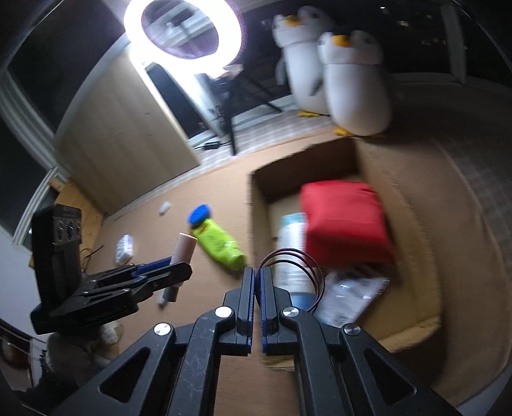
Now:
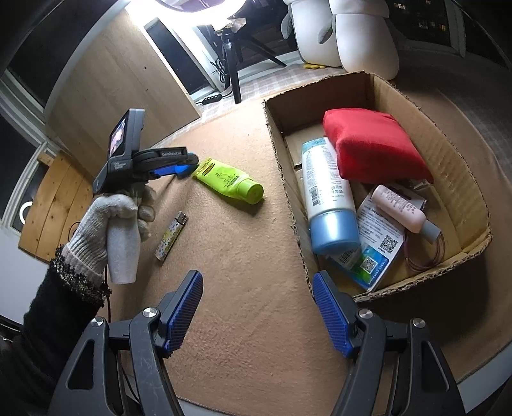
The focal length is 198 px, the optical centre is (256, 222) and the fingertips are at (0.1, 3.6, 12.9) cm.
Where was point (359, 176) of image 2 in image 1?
[325, 259]
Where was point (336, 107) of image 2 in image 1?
[317, 178]
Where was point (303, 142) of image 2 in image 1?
[283, 214]
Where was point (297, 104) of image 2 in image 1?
[281, 173]
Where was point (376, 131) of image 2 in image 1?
[347, 216]
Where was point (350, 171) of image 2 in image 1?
[317, 255]
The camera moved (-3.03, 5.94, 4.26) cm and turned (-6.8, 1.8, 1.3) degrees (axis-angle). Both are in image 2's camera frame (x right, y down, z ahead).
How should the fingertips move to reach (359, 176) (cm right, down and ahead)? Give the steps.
Match in image 1: (325, 259)
Lens distortion: too large to triangulate
Estimated depth ≈ 16.0 cm
Right of the camera ≈ 9.4 cm
Down from the camera ≈ -4.2 cm
Offset = (right, down, depth) - fingertips = (9.4, -4.2, 16.0) - (0.1, 3.6, 12.9) = (9.3, -7.8, 3.1) cm
Between the fingers? no
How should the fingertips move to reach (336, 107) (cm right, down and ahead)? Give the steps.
Match in image 1: (317, 178)
Lens distortion: too large to triangulate
Estimated depth ≈ 24.2 cm
Right of the camera ≈ 11.9 cm
Down from the camera ≈ -17.2 cm
Offset = (right, down, depth) - fingertips = (11.9, -17.2, 24.2) - (0.1, 3.6, 12.9) = (11.8, -20.8, 11.3) cm
Between the fingers? no
